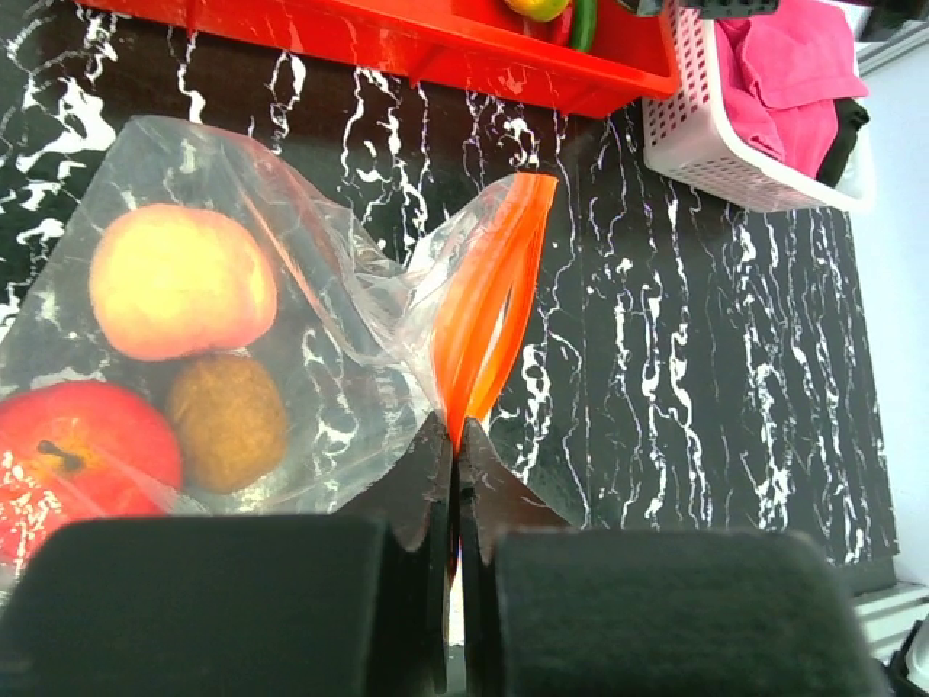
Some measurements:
**Compute the depth of the brown plastic kiwi in camera coordinates.**
Roughly 11.2 inches.

**2.9 inches: is the brown plastic kiwi wider than that? (Y/N)**
N

**How far away from the viewer does the round yellow-orange plastic fruit located at (182, 280) sit?**
Roughly 11.3 inches.

**Estimate the camera's range to the red round plastic fruit located at (79, 458).**
Roughly 9.7 inches from the viewpoint.

